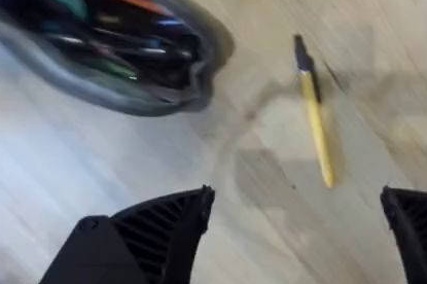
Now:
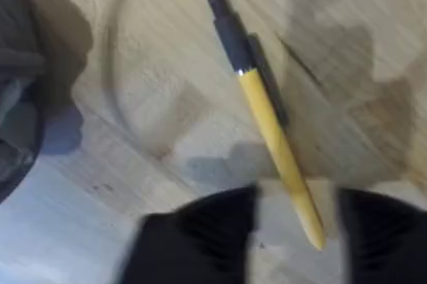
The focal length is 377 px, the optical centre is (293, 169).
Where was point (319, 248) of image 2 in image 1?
[329, 185]
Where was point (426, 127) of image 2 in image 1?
[393, 113]
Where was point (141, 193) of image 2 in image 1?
[230, 141]
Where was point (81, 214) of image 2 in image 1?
[192, 153]
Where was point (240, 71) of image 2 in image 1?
[301, 70]
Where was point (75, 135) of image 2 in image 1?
[207, 101]
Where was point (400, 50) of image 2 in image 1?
[379, 70]
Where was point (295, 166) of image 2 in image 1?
[322, 129]
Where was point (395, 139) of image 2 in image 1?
[377, 119]
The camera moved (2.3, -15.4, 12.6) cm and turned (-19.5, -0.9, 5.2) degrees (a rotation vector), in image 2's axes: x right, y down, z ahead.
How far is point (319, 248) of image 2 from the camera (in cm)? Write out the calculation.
Match in image 1: (329, 185)
Lens distortion: small
Without the rotation = (329, 185) rotated by (19.5, 0.9, -5.2) degrees = (332, 49)
Shift in y = 49 − 248 = -199 px
Pixels from centre = 49 − 169 = -120 px
Depth = (focal length × move down − pixels from centre × move ahead) ÷ shift = (377 × (-15.4) − (-120) × 12.6) ÷ (-199) = (-5805.8 − (-1512)) ÷ (-199) = -4293.8 ÷ (-199) = 21.6 cm
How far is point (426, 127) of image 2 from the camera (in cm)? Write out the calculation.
Match in image 1: (393, 113)
Lens distortion: small
Without the rotation = (393, 113) rotated by (19.5, 0.9, -5.2) degrees = (400, -42)
Shift in y = -42 − 127 = -169 px
Pixels from centre = -42 − 169 = -211 px
Depth = (focal length × move down − pixels from centre × move ahead) ÷ shift = (377 × (-15.4) − (-211) × 12.6) ÷ (-169) = (-5805.8 − (-2658.6)) ÷ (-169) = -3147.2 ÷ (-169) = 18.6 cm
